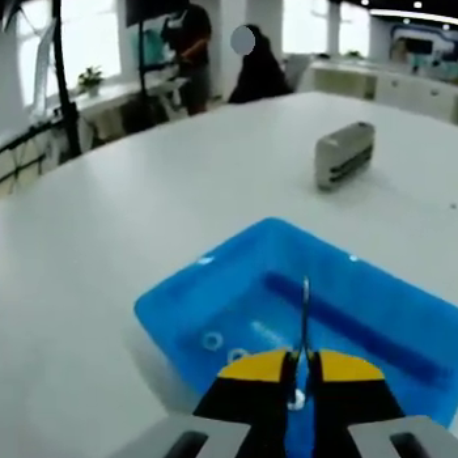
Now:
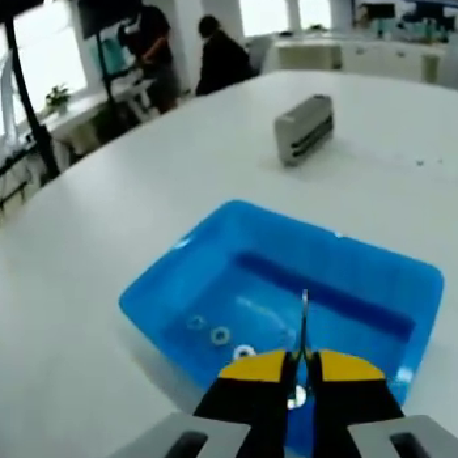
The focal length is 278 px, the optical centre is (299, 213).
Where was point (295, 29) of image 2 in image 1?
[332, 52]
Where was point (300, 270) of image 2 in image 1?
[332, 301]
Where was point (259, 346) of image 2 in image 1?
hidden
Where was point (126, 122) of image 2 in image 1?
[154, 116]
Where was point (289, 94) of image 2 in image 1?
[324, 117]
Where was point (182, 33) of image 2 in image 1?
[223, 38]
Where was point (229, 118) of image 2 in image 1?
[264, 131]
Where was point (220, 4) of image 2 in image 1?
[264, 16]
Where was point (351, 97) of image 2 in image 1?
[389, 129]
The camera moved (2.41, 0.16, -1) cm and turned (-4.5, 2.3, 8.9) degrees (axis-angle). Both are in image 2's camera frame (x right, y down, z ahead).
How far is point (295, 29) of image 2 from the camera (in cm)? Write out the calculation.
Match in image 1: (332, 52)
Lens distortion: too large to triangulate
Estimated depth: about 465.7 cm
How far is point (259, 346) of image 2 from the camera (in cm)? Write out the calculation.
Match in image 1: hidden, so can't triangulate
Estimated depth: about 17.3 cm
